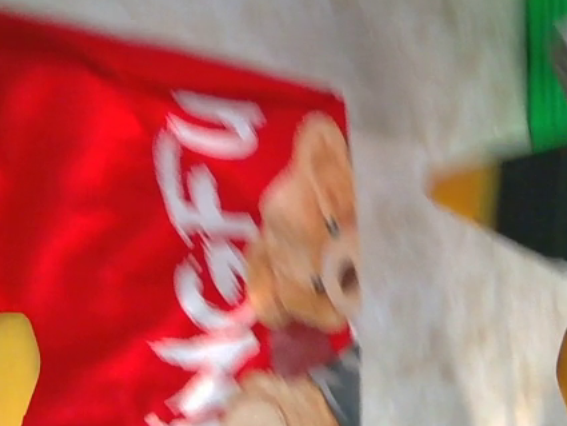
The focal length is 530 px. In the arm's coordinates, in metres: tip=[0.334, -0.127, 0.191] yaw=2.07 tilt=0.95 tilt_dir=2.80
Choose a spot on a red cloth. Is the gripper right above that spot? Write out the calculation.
Red cloth: pixel (27, 142)
Where the gripper would land: (7, 273)
Gap right in the image ~ 0.007 m
Gap up in the image ~ 0.052 m
Image right, in the arm's axes = (cos(yaw), sin(yaw)) = (cos(2.07), sin(2.07)) = (-0.479, 0.878)
Image up, in the arm's axes = (-sin(yaw), cos(yaw)) = (-0.878, -0.479)
Move = gap right * image right + gap up * image up = 0.007 * (-0.479, 0.878) + 0.052 * (-0.878, -0.479) = (-0.049, -0.019) m
Goal = tip + move = (0.334, -0.127) + (-0.049, -0.019) = (0.285, -0.146) m
Length of the move = sqrt((-0.049)**2 + (-0.019)**2) = 0.053 m
Lined up (within 0.02 m)? 0.053 >= 0.02, so no
